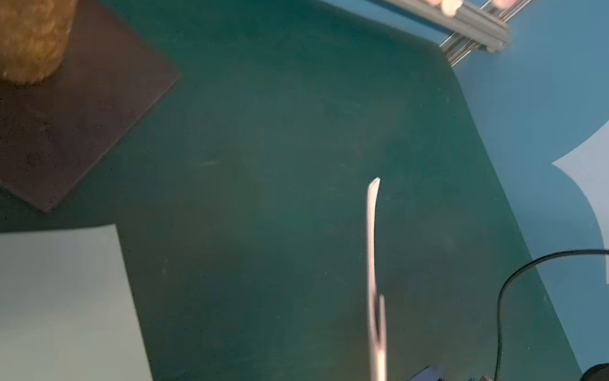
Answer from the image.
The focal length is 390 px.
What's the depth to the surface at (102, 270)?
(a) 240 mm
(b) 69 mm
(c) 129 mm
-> (a)
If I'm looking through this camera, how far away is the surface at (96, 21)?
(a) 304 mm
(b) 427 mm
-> (a)
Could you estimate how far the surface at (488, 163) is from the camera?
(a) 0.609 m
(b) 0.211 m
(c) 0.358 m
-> (a)
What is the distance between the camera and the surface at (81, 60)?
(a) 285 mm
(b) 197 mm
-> (a)
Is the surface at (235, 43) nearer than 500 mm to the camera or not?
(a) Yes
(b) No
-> (a)
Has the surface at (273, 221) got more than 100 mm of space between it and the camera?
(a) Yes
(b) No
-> (a)
